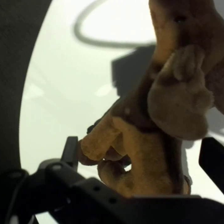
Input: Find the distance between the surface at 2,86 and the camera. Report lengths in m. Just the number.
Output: 1.209
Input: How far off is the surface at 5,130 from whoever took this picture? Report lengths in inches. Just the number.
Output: 54.2
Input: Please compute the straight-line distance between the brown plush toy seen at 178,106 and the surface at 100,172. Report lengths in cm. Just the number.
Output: 14.2
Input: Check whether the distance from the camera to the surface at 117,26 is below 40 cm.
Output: yes
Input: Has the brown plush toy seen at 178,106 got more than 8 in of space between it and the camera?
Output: no
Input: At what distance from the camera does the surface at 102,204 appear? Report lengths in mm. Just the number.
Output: 83
